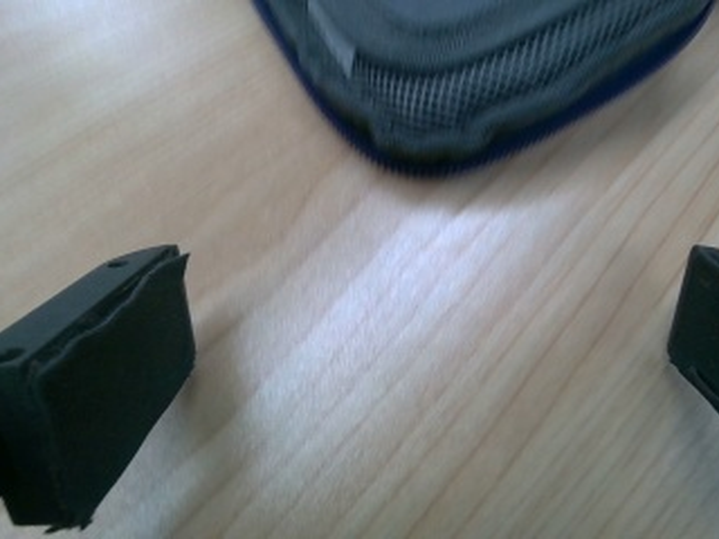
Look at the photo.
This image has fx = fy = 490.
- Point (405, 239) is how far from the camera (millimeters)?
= 110
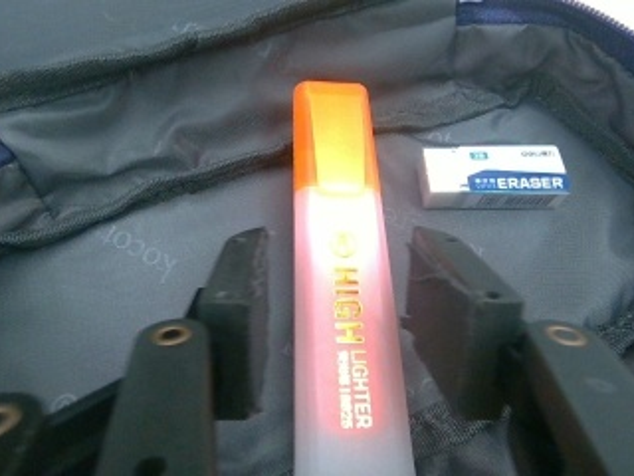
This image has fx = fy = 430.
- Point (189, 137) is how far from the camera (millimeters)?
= 141
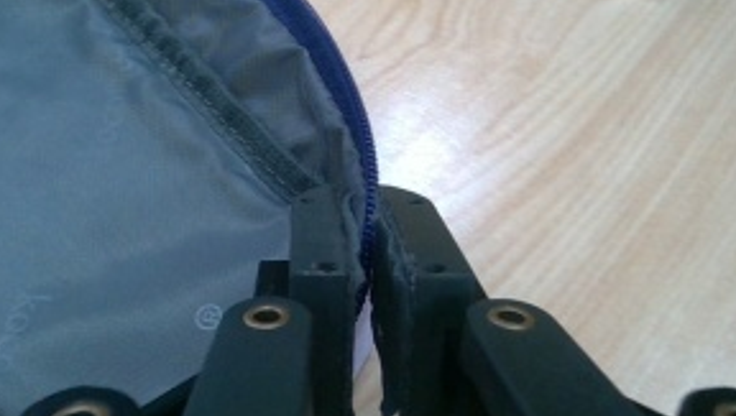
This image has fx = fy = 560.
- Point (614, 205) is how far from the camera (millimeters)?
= 165
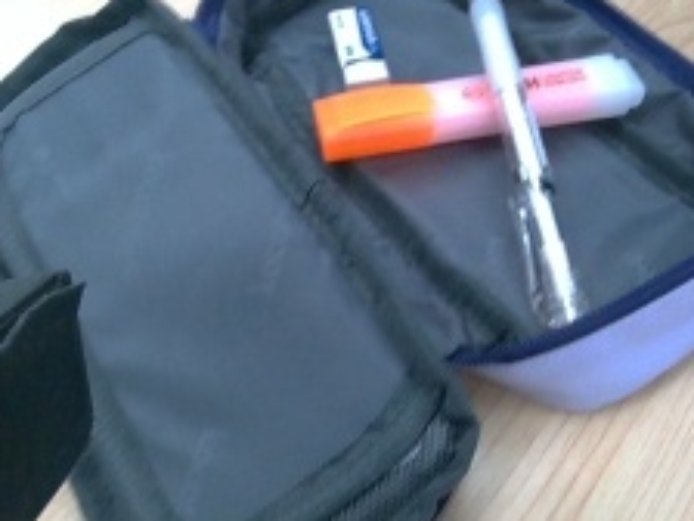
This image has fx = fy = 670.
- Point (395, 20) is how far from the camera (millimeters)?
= 296
